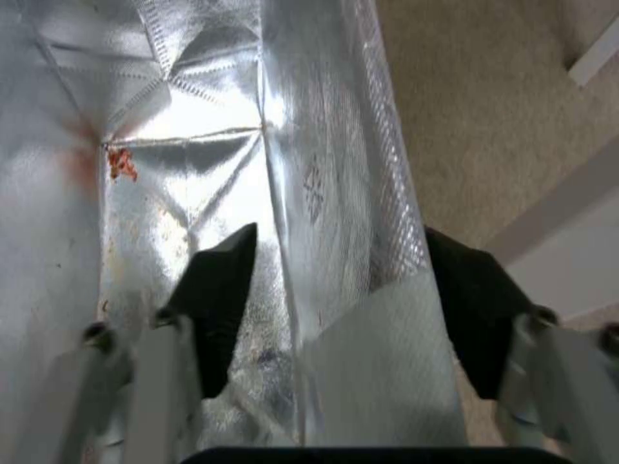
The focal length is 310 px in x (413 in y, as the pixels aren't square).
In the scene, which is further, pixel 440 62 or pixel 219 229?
pixel 440 62

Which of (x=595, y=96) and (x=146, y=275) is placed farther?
(x=595, y=96)

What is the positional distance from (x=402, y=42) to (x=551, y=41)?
288mm

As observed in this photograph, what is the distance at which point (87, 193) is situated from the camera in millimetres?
321

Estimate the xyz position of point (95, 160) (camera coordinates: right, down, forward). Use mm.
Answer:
(-234, -62, 339)

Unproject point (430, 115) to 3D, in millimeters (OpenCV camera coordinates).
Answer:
(173, -129, 445)

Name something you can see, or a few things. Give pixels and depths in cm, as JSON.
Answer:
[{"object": "food delivery bag", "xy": [213, 129], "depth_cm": 36.8}]

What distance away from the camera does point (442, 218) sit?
0.40 metres

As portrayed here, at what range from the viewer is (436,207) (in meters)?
0.41

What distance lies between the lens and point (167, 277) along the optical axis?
0.32 metres

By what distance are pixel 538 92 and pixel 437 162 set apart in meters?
0.22

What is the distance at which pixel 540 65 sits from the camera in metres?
0.52

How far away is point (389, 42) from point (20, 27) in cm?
43.8

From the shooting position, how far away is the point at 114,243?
32.0cm

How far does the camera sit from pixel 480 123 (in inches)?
17.87

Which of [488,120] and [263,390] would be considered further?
[488,120]

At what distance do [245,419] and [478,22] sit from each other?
1.940 feet

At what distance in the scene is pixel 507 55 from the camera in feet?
1.68
